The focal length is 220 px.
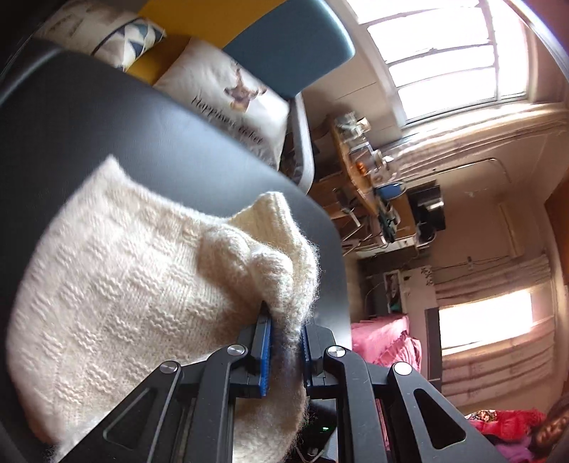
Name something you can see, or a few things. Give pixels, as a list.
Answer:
- cluttered desk [370, 185]
- cream knitted sweater [125, 278]

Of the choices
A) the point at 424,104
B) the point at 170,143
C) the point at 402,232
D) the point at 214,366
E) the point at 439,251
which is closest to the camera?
the point at 214,366

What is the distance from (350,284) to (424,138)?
5.138ft

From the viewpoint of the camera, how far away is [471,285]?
1978mm

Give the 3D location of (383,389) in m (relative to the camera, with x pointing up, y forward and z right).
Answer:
(-0.052, 0.062, 0.036)

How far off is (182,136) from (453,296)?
3.007 meters

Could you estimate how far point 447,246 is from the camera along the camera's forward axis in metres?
2.258

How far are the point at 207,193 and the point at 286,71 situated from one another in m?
0.705

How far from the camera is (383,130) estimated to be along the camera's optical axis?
1.260 m

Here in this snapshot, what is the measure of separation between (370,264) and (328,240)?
2203 mm

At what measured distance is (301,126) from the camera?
2.378ft

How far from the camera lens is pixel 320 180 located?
1132 millimetres

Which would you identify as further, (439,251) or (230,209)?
(439,251)

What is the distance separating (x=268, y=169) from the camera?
1.523 feet

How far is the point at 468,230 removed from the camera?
2.088 meters

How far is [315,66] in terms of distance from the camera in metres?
0.651

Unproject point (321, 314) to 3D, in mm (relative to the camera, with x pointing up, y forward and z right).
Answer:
(-155, 496, 87)

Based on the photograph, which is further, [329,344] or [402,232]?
[402,232]
